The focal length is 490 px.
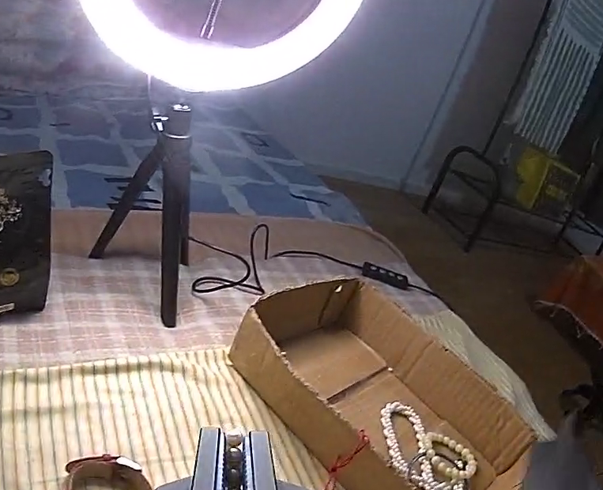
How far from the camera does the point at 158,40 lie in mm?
353

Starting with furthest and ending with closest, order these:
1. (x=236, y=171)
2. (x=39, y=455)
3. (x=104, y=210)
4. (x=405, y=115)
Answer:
(x=405, y=115) → (x=236, y=171) → (x=104, y=210) → (x=39, y=455)

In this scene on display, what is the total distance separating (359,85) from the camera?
2.038 m

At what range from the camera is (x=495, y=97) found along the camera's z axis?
2.388 meters

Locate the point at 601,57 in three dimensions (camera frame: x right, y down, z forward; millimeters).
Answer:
(1513, -982, 1972)

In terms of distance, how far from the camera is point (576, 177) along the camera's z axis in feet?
7.548

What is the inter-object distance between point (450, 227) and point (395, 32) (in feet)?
3.008

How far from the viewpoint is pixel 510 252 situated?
7.582 ft

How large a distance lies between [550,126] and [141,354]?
2250mm

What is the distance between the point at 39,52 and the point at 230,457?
1.118 metres

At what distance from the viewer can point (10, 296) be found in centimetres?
36.1

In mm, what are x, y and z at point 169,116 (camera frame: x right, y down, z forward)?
(-114, -118, 416)

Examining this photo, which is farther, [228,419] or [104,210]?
[104,210]

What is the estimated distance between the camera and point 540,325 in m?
1.704

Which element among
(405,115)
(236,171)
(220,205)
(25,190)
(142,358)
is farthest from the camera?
(405,115)

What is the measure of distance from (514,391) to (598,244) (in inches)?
118.96

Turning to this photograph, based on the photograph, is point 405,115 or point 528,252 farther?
point 528,252

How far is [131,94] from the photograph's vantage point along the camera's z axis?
3.668 feet

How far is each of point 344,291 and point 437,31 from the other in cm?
193.6

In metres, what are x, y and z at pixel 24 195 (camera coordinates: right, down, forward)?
(-0.218, -0.046, 0.344)

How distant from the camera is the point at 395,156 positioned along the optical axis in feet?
7.701

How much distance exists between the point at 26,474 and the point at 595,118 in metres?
2.605

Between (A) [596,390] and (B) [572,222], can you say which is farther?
(B) [572,222]
